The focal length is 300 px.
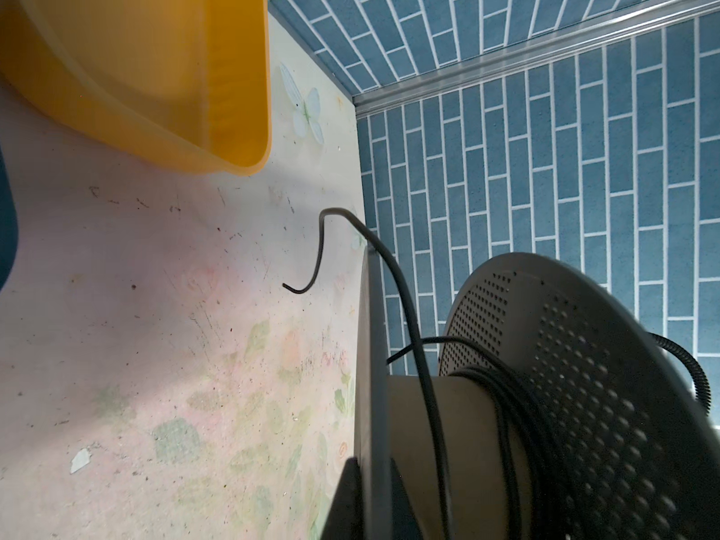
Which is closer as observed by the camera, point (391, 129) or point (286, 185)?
point (286, 185)

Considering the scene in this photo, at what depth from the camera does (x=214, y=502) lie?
0.863 ft

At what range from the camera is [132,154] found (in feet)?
0.746

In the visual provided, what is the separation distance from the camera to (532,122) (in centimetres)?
60.5

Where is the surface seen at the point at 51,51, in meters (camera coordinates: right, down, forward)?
(-0.135, -0.090, 0.145)

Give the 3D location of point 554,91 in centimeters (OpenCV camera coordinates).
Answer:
(36.7, -31.2, 59.0)

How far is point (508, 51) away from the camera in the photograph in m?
0.593

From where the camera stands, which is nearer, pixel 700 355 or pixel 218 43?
pixel 218 43

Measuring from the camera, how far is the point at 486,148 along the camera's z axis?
63.8cm

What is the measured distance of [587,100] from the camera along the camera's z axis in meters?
0.570

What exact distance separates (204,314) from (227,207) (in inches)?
4.07

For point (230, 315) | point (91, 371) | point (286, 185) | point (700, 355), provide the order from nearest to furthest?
point (91, 371), point (230, 315), point (286, 185), point (700, 355)

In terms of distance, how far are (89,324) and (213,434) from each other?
13.6 centimetres

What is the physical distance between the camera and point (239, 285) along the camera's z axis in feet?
1.042

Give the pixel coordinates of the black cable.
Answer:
(508, 398)

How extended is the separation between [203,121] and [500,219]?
1.819 feet

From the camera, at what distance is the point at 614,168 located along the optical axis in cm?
55.6

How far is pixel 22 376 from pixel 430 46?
0.661 metres
